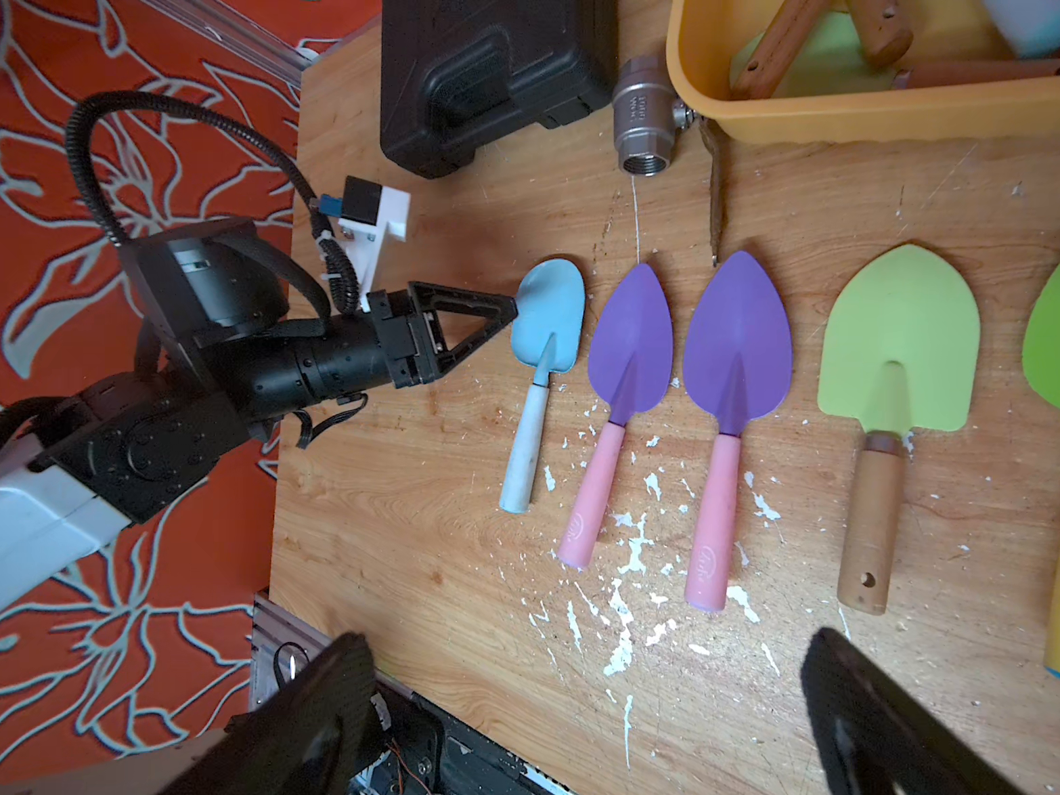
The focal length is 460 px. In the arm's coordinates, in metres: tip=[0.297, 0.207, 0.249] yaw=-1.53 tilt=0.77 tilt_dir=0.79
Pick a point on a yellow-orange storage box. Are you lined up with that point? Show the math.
Yellow-orange storage box: at (939, 105)
Spot straight below the gripper: (793, 507)
Error right in the image: about 0.075 m
Error up in the image: about 0.179 m
Image right, in the arm's axes = (cos(yaw), sin(yaw)) = (cos(-1.53), sin(-1.53)) = (0.041, -0.999)
Image up, in the arm's axes = (-sin(yaw), cos(yaw)) = (0.999, 0.041)
Move = error right * image right + error up * image up = 0.075 * (0.041, -0.999) + 0.179 * (0.999, 0.041) = (0.182, -0.068) m
New position = tip + move = (0.297, 0.207) + (0.182, -0.068) = (0.479, 0.139) m
Length of the move = sqrt(0.182^2 + (-0.068)^2) = 0.194 m
Lined up (within 0.02 m)? 0.194 >= 0.02, so no
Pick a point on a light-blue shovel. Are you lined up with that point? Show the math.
Light-blue shovel: at (549, 317)
Spot straight below the gripper: (793, 507)
Error right in the image: about -0.190 m
Error up in the image: about 0.135 m
Image right, in the arm's axes = (cos(yaw), sin(yaw)) = (cos(-1.53), sin(-1.53)) = (0.041, -0.999)
Image up, in the arm's axes = (-sin(yaw), cos(yaw)) = (0.999, 0.041)
Move = error right * image right + error up * image up = -0.190 * (0.041, -0.999) + 0.135 * (0.999, 0.041) = (0.127, 0.195) m
New position = tip + move = (0.297, 0.207) + (0.127, 0.195) = (0.424, 0.402) m
Length of the move = sqrt(0.127^2 + 0.195^2) = 0.233 m
Lined up (within 0.02 m)? 0.233 >= 0.02, so no
